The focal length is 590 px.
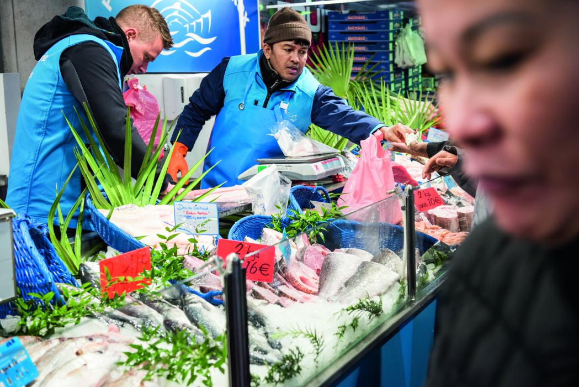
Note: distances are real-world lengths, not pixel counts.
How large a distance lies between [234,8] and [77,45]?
3195mm

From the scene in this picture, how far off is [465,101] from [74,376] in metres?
1.18

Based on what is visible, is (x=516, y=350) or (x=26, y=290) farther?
(x=26, y=290)

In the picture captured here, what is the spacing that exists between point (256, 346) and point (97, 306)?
44cm

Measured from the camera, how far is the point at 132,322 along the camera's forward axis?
149 cm

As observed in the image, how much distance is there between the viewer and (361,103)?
5.34m

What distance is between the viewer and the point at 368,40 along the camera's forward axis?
707cm

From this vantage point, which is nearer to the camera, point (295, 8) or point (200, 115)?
point (200, 115)

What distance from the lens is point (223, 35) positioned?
18.6ft

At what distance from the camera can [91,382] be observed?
4.22ft

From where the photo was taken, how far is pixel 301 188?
2939 mm

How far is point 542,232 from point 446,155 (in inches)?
95.2

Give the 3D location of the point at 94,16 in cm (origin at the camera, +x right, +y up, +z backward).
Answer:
(-151, 137, -455)

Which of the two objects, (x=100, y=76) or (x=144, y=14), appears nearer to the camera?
(x=100, y=76)

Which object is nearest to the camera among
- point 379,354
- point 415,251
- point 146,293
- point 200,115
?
point 146,293

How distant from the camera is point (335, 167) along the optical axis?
350 centimetres

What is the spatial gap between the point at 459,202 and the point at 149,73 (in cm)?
333

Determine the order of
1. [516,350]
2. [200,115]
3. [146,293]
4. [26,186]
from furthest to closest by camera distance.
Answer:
[200,115] > [26,186] > [146,293] > [516,350]

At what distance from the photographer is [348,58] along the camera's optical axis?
5598mm

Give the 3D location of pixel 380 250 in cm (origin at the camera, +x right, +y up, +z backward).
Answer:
(35, -22, -225)

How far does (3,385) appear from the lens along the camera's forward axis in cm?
120

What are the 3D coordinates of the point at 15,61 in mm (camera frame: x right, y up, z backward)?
(-2083, 1000, -4477)

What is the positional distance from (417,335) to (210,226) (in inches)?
37.0
